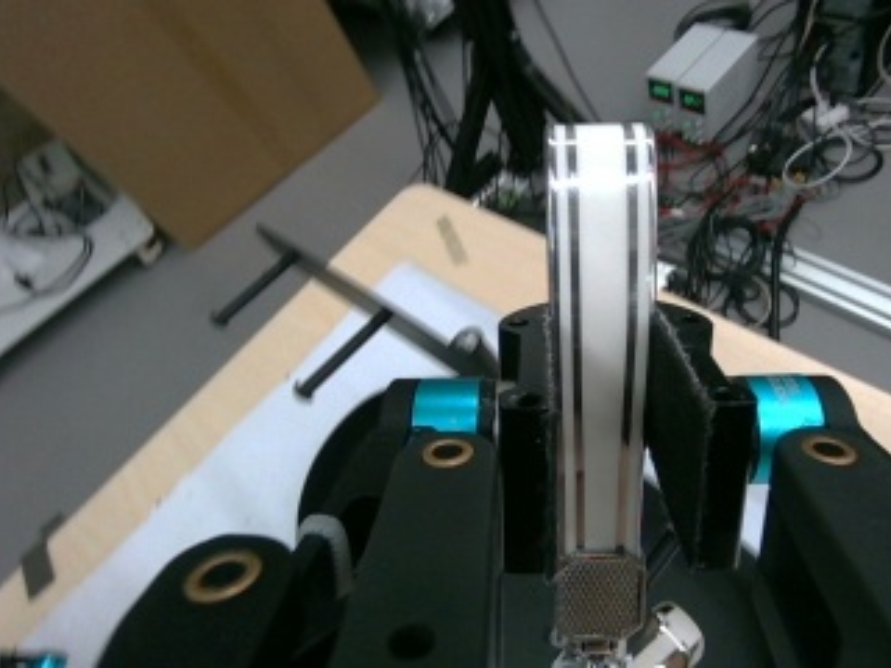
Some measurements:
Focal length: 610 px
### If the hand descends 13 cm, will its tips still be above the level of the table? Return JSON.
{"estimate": true}

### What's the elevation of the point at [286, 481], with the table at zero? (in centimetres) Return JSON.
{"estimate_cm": 1.8}

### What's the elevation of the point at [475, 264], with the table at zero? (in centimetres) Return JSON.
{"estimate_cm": 0.0}

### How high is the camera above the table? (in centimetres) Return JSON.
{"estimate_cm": 36.4}

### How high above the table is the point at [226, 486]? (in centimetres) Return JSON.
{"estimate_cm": 1.7}

